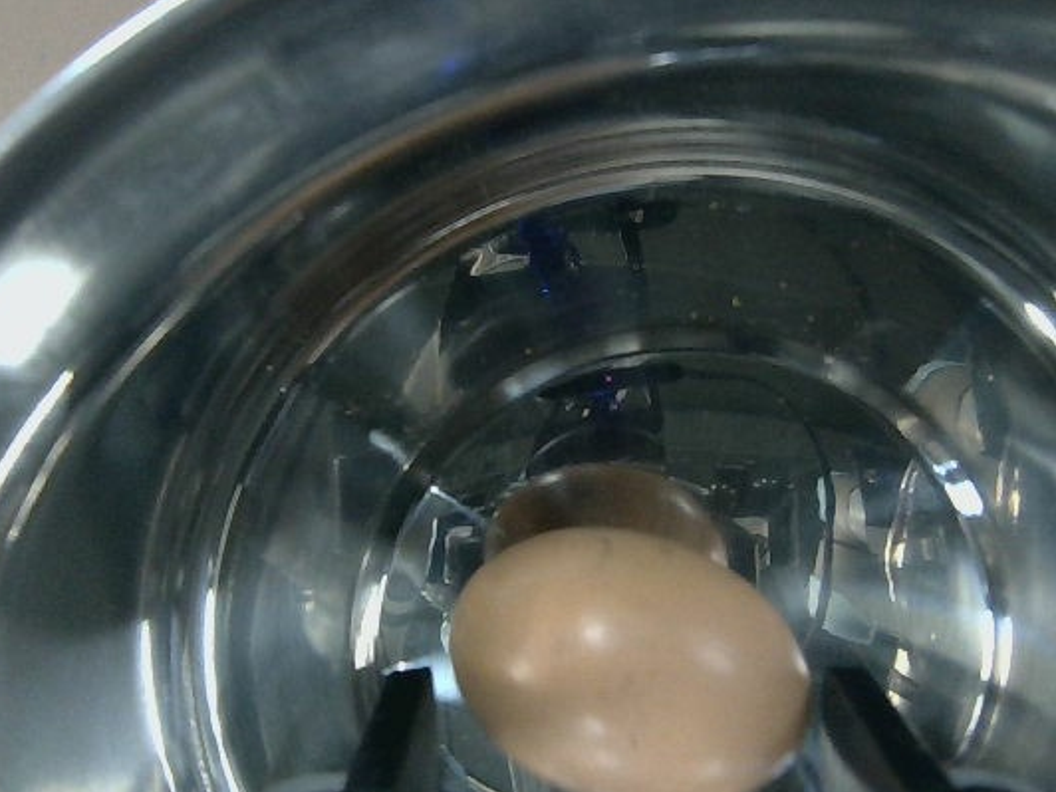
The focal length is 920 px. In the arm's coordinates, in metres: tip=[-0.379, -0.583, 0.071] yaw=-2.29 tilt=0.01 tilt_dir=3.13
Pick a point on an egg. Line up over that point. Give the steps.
Egg: at (630, 667)
Spot straight below the gripper: (626, 711)
Gap right in the picture ≈ -0.002 m
Gap up in the picture ≈ 0.019 m
Picture right, in the arm's axes = (cos(yaw), sin(yaw)) = (cos(-2.29), sin(-2.29)) = (-0.659, -0.752)
Picture up, in the arm's axes = (-sin(yaw), cos(yaw)) = (0.752, -0.659)
Move = gap right * picture right + gap up * picture up = -0.002 * (-0.659, -0.752) + 0.019 * (0.752, -0.659) = (0.016, -0.011) m
Goal = tip + move = (-0.379, -0.583) + (0.016, -0.011) = (-0.363, -0.594) m
Length of the move = sqrt(0.016^2 + (-0.011)^2) = 0.019 m
Already lined up (within 0.02 m)? 0.019 < 0.02, so yes
